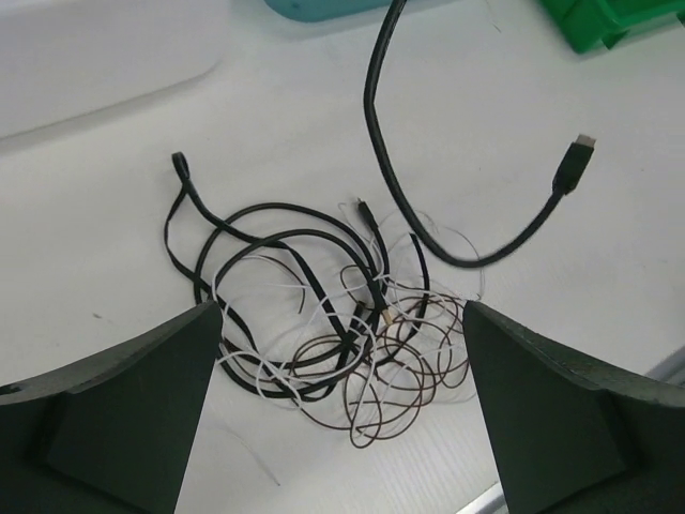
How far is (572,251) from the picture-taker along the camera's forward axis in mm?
440

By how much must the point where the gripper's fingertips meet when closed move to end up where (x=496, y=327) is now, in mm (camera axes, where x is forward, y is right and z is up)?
(-31, 45, -1)

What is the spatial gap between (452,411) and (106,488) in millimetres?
328

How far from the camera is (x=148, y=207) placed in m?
0.360

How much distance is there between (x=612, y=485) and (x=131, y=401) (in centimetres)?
9.2

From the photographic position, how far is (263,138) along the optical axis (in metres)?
0.402

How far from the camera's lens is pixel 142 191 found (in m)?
0.363

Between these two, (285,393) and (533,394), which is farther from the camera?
(285,393)

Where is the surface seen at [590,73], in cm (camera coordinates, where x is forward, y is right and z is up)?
(52.2, 30.8, 23.9)

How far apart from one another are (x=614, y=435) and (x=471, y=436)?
0.328m

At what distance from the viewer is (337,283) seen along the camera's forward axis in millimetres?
376

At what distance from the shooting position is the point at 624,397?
66 mm

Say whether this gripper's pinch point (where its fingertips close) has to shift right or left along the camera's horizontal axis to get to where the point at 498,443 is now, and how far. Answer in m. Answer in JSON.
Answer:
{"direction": "right", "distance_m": 0.045}

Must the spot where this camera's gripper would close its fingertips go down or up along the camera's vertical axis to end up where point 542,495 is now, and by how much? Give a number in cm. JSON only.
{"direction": "down", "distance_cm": 3.4}

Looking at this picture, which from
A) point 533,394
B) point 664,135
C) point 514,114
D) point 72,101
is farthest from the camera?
point 664,135

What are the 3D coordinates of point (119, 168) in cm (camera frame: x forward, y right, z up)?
(36.4, -19.8, 8.3)

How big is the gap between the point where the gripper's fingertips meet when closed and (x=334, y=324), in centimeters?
21.1

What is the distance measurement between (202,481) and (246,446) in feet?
0.128

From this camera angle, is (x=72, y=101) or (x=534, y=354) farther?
(x=72, y=101)

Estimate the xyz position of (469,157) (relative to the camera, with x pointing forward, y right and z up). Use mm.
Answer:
(445, 132, 112)

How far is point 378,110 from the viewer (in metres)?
0.438

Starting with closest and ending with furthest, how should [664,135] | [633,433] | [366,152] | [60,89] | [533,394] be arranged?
[633,433]
[533,394]
[60,89]
[366,152]
[664,135]

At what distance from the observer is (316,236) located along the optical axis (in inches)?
14.46

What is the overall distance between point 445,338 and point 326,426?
131mm

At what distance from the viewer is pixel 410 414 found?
0.357m

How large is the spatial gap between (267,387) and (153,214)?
6.91 inches

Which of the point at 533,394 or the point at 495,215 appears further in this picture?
the point at 495,215
